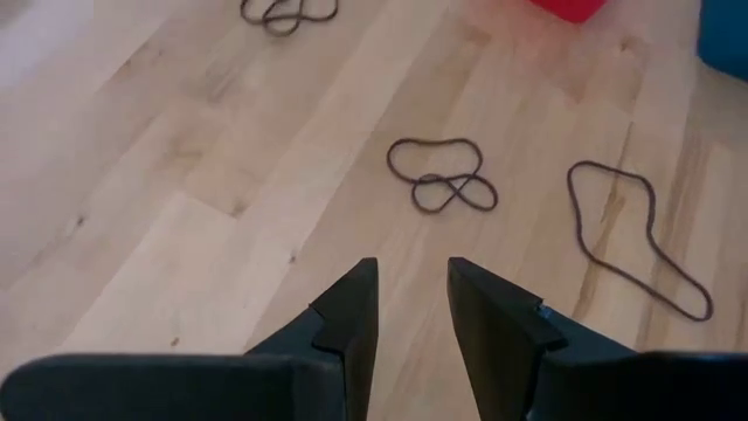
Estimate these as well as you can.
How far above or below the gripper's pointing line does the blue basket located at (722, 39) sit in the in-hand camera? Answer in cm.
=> up 8.8
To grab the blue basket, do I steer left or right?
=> right
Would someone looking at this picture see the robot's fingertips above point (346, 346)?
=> yes
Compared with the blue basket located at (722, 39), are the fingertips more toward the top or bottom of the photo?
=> bottom
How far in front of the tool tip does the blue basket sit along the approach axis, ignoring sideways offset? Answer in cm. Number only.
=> 27.5
